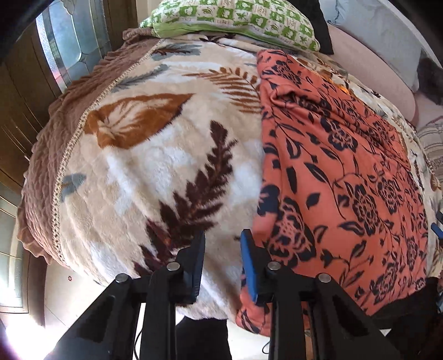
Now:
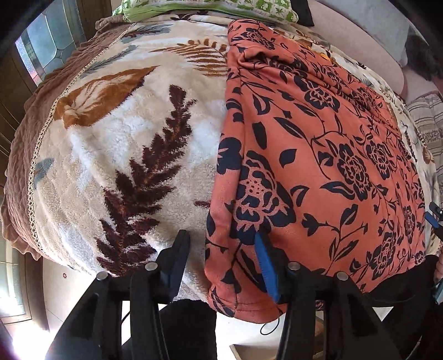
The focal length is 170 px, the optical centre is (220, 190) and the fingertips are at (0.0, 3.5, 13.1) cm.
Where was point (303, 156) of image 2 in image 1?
[325, 199]
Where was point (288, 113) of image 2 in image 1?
[315, 158]
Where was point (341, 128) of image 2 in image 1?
[358, 169]
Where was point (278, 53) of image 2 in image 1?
[306, 92]
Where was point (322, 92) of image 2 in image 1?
[343, 133]
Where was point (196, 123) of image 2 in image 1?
[238, 165]
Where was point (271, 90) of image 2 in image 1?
[301, 133]
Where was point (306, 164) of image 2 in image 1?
[327, 206]
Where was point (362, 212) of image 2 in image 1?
[369, 246]
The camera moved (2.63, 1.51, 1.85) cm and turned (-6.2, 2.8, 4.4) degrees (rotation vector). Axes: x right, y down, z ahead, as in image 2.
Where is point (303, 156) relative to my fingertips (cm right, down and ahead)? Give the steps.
Match in image 1: (325, 199)
Lens distortion: too large to triangulate
Estimated depth ~ 13.8 cm
Right of the camera ~ 7.4 cm
Down from the camera ~ -3.0 cm
Offset = (right, down, depth) - fingertips = (7.4, -3.0, 13.8) - (0.0, 3.5, 13.1) = (7.4, -6.5, 0.7) cm
Between the fingers? no
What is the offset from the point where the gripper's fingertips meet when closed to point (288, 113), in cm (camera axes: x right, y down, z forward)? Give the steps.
Match in image 1: (315, 158)
Lens distortion: too large to triangulate
Estimated depth ~ 15.1 cm
Right of the camera ~ 7.0 cm
Down from the camera ~ -7.8 cm
Offset = (right, down, depth) - fingertips = (7.0, -7.8, 15.1) - (0.0, 3.5, 13.1) = (7.0, -11.3, 2.0) cm
Between the fingers? no
